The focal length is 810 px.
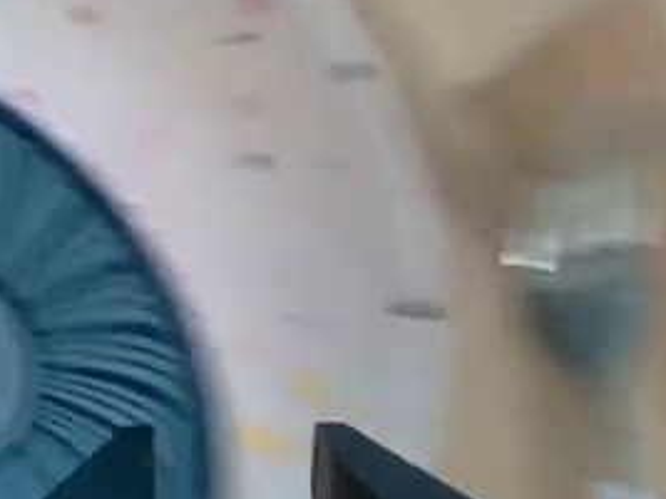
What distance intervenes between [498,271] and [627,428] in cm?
4.4

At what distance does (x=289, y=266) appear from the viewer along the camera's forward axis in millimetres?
162

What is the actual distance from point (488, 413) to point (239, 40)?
9.0 cm

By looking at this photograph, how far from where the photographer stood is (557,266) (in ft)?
0.561

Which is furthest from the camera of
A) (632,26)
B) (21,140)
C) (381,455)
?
(632,26)

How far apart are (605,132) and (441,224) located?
0.112 feet

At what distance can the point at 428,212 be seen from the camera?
6.48 inches

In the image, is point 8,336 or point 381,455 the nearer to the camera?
point 381,455

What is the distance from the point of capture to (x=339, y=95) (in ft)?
0.518

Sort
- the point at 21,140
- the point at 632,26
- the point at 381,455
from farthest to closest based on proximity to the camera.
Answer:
1. the point at 632,26
2. the point at 21,140
3. the point at 381,455

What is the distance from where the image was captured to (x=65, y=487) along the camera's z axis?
7.7 centimetres

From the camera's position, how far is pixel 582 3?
0.163 m

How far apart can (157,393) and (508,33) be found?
0.309 ft

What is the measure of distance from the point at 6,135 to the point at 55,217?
0.018 meters

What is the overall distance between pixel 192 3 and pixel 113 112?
2.5 centimetres

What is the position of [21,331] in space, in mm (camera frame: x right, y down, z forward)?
(-61, 16, 149)

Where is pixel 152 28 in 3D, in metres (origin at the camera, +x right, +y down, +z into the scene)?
(-0.034, -0.041, 0.150)

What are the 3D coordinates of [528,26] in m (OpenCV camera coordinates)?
(0.034, -0.041, 0.162)

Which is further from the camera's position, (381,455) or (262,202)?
(262,202)

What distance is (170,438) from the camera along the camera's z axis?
156 mm

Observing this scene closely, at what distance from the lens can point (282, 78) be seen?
0.156 metres

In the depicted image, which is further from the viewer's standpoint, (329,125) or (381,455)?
(329,125)

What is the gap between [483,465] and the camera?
0.578ft
